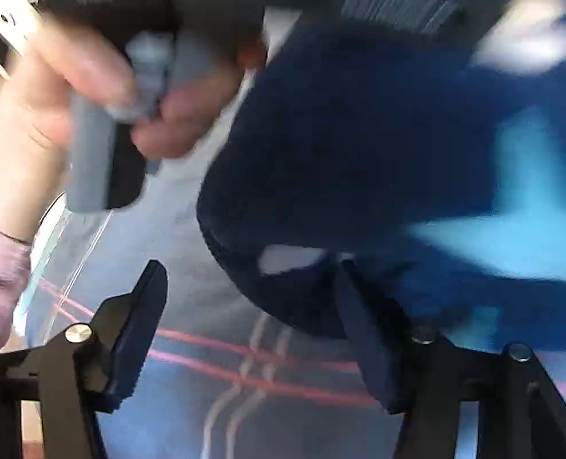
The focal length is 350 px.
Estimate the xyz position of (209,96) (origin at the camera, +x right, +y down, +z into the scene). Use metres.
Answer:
(-0.025, -0.045, 0.113)

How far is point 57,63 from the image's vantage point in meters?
0.080

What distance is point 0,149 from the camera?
128 mm

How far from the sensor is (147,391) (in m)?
0.169

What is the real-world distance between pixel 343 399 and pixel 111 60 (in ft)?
0.442

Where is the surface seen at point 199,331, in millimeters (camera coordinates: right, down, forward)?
(-41, 54, 174)

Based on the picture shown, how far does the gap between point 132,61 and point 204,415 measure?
14.6 centimetres

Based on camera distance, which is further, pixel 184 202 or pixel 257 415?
pixel 184 202

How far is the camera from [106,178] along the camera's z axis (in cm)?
13.3

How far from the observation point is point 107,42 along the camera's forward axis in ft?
0.273

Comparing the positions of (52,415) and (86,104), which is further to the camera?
(86,104)

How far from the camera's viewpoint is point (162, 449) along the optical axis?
0.141m

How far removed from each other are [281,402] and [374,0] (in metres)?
0.136

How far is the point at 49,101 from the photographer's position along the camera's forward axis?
0.114 m

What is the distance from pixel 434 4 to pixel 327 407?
12.9 cm

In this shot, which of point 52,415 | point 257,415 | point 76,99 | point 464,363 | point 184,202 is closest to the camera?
point 52,415

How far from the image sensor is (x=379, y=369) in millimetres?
76

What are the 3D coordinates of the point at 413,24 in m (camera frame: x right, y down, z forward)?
(0.034, -0.049, 0.072)

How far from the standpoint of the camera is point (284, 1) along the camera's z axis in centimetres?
6.5

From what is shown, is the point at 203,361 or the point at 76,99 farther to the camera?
the point at 203,361

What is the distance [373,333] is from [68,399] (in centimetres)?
7.1

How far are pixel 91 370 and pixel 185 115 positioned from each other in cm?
8.9

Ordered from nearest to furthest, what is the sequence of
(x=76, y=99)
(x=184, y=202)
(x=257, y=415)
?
(x=76, y=99), (x=257, y=415), (x=184, y=202)
